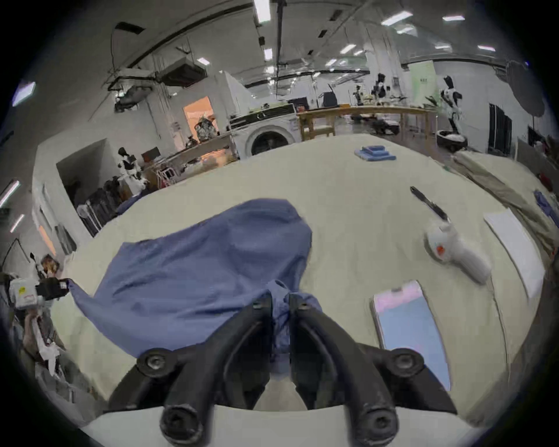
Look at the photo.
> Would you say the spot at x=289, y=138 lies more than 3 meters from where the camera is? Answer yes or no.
No
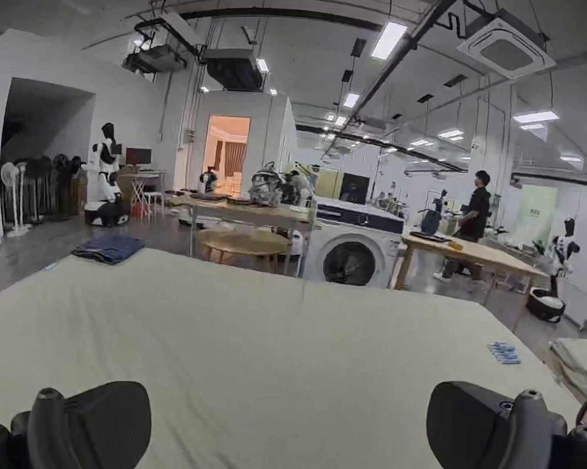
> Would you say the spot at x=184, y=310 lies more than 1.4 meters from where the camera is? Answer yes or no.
No
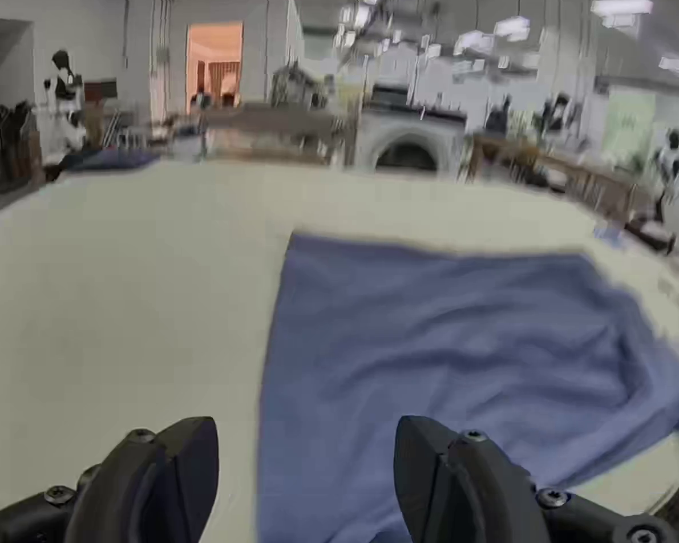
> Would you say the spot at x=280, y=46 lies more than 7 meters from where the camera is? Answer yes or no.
No
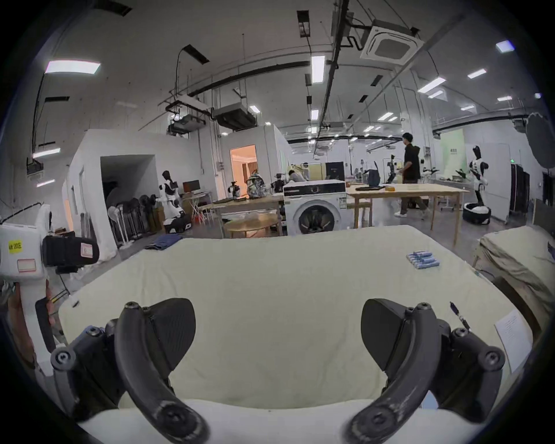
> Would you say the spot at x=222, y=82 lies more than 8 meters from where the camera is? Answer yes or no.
No
